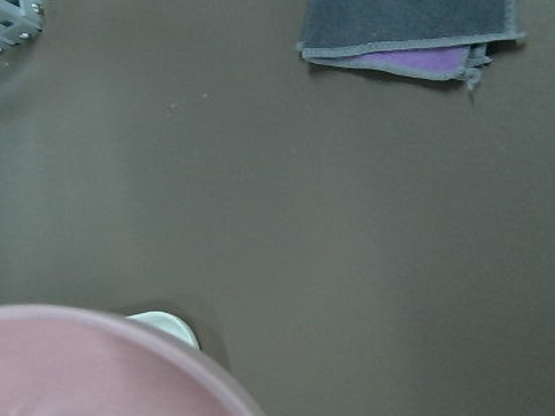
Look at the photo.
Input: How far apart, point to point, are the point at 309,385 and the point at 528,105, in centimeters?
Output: 22.0cm
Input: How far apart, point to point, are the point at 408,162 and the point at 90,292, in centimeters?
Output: 27.1cm
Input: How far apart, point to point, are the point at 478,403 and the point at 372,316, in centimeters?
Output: 8.0cm
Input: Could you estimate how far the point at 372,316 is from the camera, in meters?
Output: About 0.392m.
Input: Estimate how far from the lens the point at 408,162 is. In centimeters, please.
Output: I'd say 39.2cm.
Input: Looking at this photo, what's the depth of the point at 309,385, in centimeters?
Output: The depth is 40.5cm.
